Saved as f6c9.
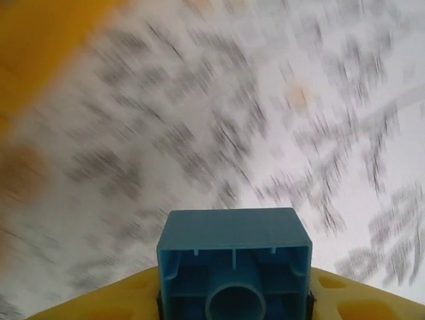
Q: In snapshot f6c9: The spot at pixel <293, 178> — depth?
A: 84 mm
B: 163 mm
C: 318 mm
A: B
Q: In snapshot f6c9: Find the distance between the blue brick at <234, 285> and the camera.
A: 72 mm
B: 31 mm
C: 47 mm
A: A
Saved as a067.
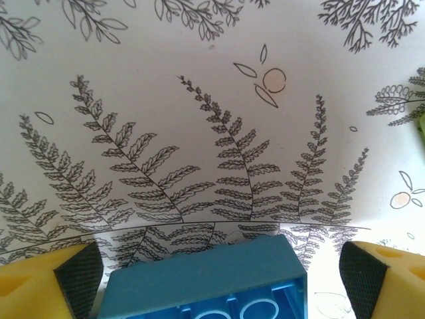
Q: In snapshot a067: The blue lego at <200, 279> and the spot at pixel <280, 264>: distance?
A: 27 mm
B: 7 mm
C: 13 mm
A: A
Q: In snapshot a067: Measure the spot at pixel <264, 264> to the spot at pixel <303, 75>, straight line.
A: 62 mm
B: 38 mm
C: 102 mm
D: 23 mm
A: A
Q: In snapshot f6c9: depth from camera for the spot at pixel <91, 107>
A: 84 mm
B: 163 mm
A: B
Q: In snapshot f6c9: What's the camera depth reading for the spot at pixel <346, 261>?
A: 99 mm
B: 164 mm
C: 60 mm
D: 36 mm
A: B
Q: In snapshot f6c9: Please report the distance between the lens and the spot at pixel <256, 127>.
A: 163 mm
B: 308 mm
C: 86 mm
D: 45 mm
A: A
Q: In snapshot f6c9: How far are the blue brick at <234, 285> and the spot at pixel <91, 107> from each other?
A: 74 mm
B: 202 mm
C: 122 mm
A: C
